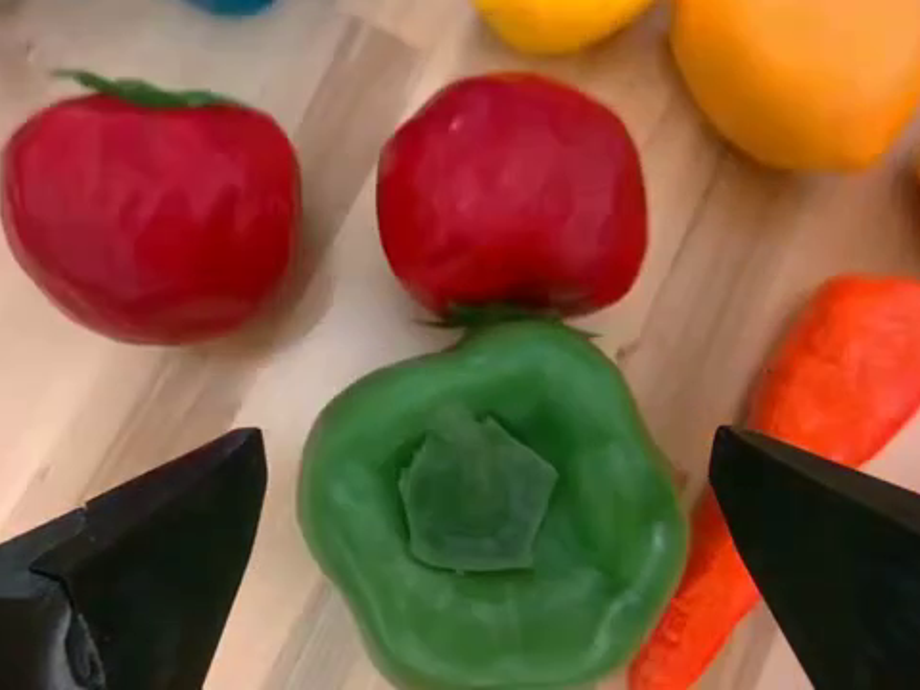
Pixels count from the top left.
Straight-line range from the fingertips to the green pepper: 1.3 cm.
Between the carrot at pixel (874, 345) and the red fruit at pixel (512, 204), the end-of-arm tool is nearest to the red fruit.
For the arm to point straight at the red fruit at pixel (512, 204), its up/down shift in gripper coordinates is 3.9 cm up.
